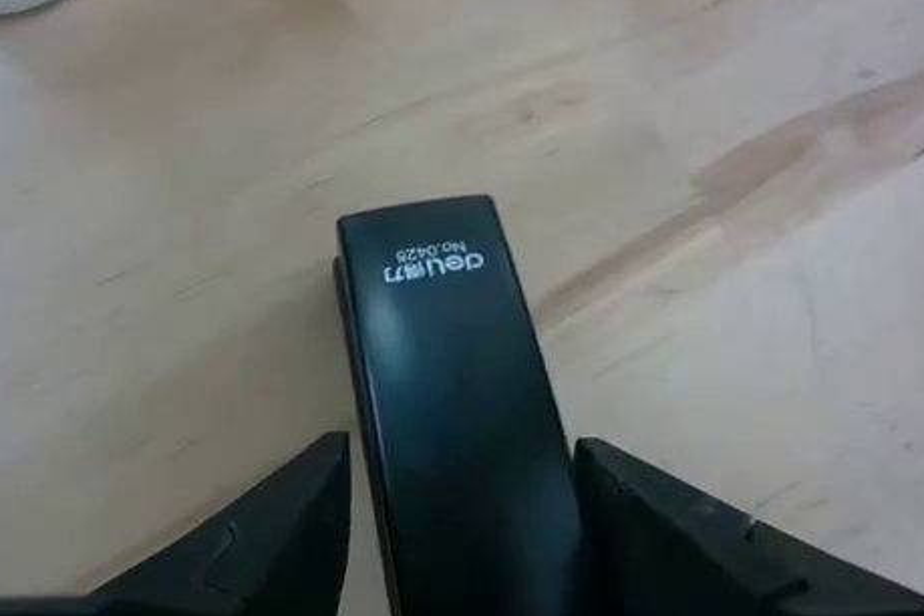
distance from fingertips to the stapler seen at [447, 385]: 16 millimeters
